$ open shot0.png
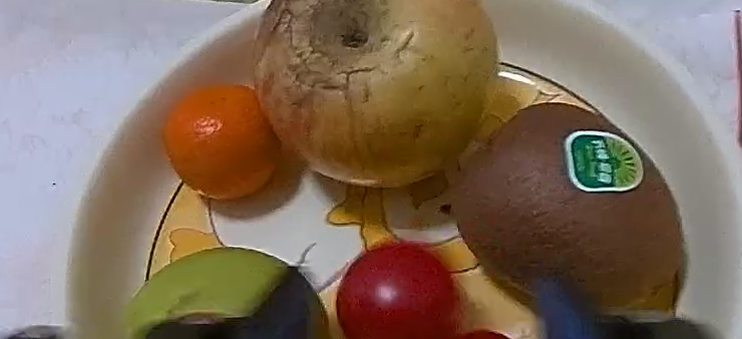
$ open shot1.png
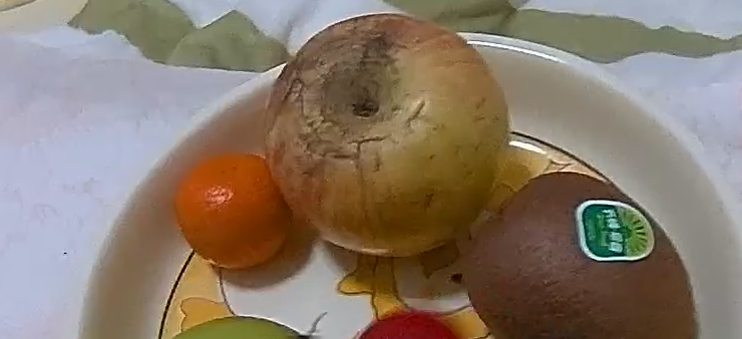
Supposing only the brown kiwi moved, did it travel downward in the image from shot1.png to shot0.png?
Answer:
No
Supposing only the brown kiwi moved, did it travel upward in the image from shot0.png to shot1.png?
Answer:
No
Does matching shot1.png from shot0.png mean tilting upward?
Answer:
Yes
